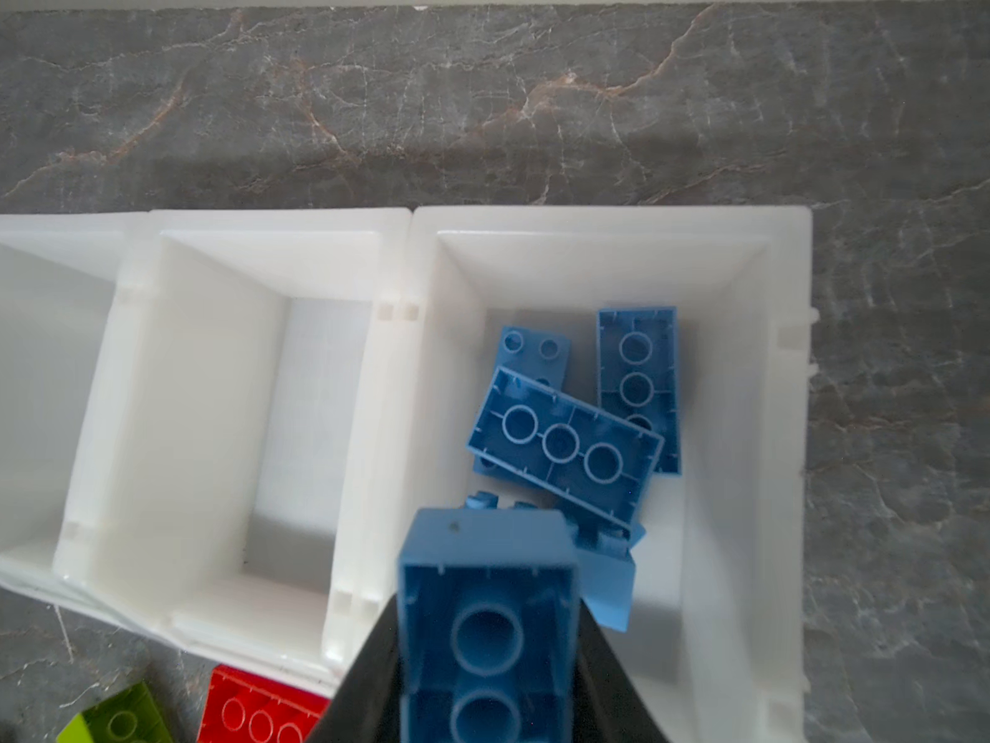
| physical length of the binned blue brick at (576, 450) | 64 millimeters |
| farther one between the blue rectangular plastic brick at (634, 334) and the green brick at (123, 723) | the green brick |
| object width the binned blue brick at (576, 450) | 32 millimeters |
